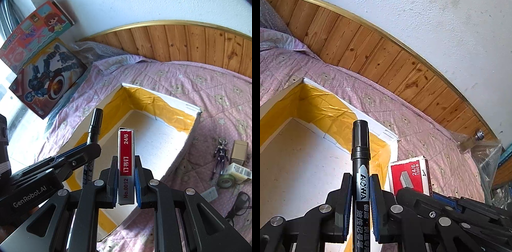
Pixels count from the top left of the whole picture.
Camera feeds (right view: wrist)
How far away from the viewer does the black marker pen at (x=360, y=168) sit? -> about 11.6 cm
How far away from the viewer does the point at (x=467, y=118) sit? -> about 82.3 cm
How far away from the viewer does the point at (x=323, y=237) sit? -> about 5.8 cm
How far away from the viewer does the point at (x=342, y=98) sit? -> about 49.6 cm
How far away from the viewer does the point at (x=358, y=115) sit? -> about 30.3 cm
